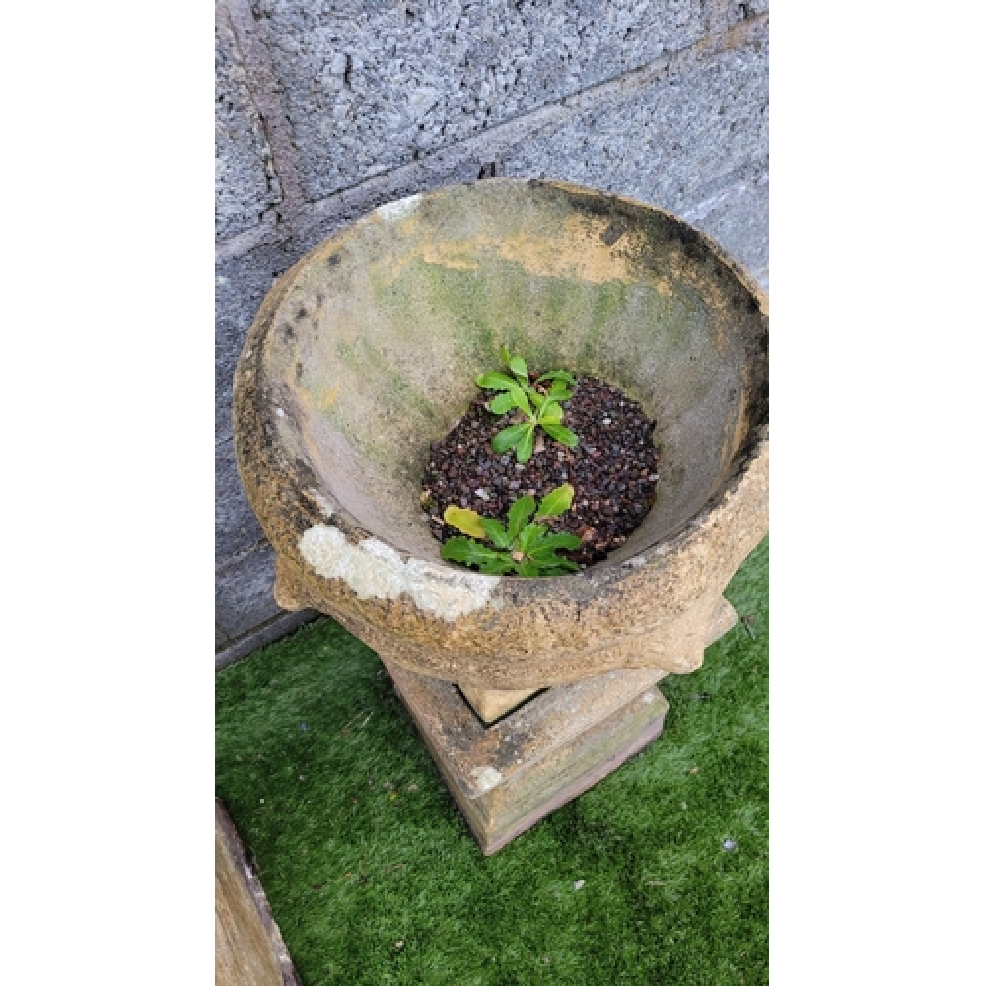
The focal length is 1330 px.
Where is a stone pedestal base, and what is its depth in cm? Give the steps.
Position in the image: (531, 744)
Opposite edges: (434, 760), (663, 722)
Apparent size = sqrt((663 - 434)^2 + (760 - 722)^2) = 232 px
True size: about 26.5 cm
Depth = focal length * true size / apparent size = 1330 * 26.5 / 232 = 151.9 cm
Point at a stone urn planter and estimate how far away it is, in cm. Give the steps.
Position in the image: (407, 393)
Opposite edges: (478, 186), (543, 813)
Apparent size = sqrt((543 - 478)^2 + (813 - 186)^2) = 630 px
True size: about 62.1 cm
Depth = focal length * true size / apparent size = 1330 * 62.1 / 630 = 131.1 cm
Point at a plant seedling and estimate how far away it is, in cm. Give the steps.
Position in the image: (513, 537)
Opposite edges: (442, 547), (578, 537)
Apparent size = sqrt((578 - 442)^2 + (547 - 537)^2) = 136 px
True size: about 13.3 cm
Depth = focal length * true size / apparent size = 1330 * 13.3 / 136 = 130.1 cm
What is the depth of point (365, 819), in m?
1.708
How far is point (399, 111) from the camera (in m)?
1.396
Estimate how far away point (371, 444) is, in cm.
134.8
